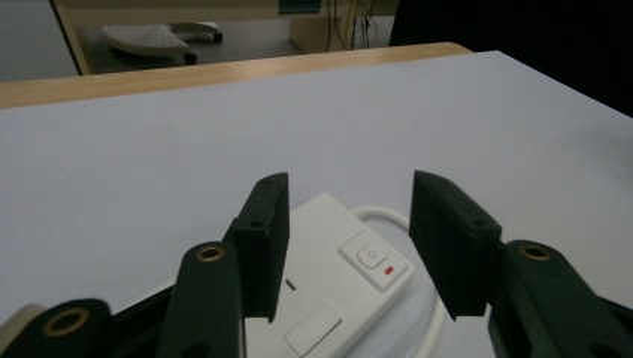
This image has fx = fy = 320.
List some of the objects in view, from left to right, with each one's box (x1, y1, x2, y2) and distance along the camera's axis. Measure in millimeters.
1. white swivel chair base: [102, 22, 222, 64], 1547 mm
2. white power strip: [246, 194, 415, 358], 189 mm

